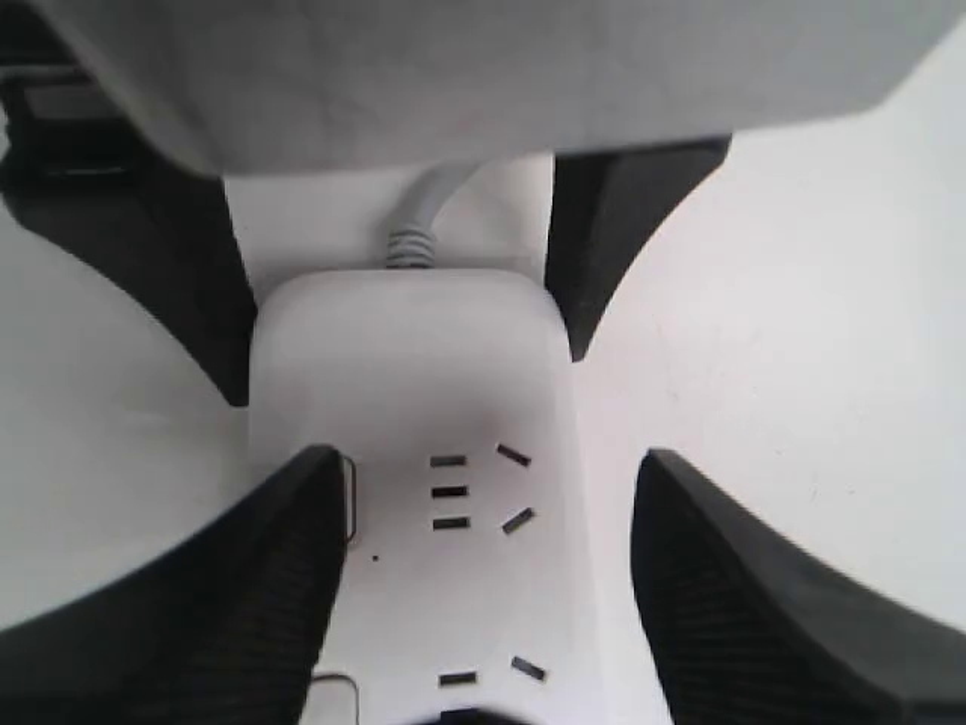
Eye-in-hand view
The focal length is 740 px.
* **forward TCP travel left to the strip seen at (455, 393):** 42 millimeters
